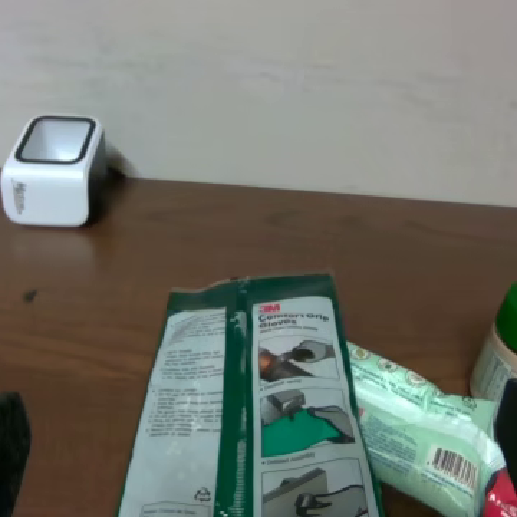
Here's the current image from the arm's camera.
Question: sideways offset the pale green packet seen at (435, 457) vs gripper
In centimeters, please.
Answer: right 9.9 centimeters

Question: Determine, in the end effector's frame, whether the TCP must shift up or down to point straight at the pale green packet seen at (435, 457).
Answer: down

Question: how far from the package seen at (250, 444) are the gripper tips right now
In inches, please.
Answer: roughly 6.9 inches

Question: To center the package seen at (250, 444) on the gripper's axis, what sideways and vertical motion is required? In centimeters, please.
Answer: left 0.3 centimeters; down 13.0 centimeters

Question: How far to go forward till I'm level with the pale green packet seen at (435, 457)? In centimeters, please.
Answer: roughly 11.5 centimeters

